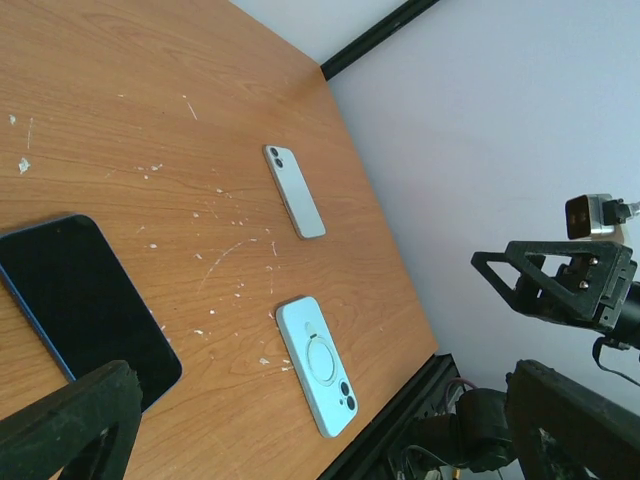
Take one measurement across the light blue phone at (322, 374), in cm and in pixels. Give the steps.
Real size ≈ 15.1 cm
Opposite edges: (293, 301), (343, 428)
Size in pixels = √((343 - 293)² + (428 - 301)²) = 136 px
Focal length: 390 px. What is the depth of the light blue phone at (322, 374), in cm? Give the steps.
Distance from the camera = focal length · real size / size in pixels = 390 · 15.1 / 136 = 43.3 cm
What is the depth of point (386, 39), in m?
0.899
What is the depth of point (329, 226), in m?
0.626
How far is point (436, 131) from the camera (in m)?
0.842
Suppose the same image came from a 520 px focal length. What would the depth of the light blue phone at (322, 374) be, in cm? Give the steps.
Distance from the camera = focal length · real size / size in pixels = 520 · 15.1 / 136 = 57.7 cm
